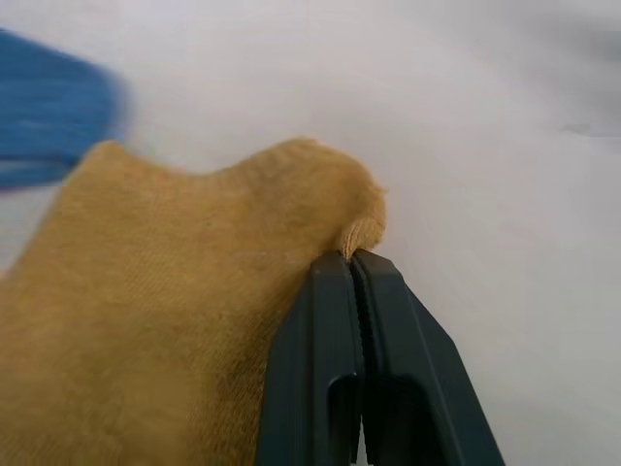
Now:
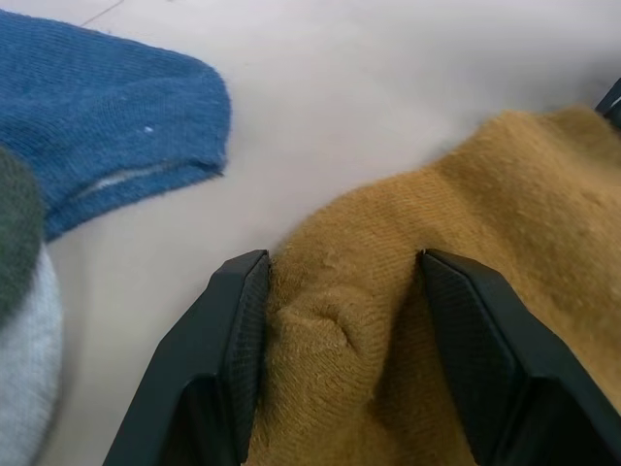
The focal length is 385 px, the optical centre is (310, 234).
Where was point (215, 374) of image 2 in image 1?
on the gripper
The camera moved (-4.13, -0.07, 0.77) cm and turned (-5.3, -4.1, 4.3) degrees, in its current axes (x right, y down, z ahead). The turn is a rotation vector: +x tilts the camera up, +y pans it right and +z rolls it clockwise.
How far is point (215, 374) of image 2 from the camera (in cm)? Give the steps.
Match in image 1: it moves with the camera, so can't triangulate
Estimated depth ≈ 5.8 cm
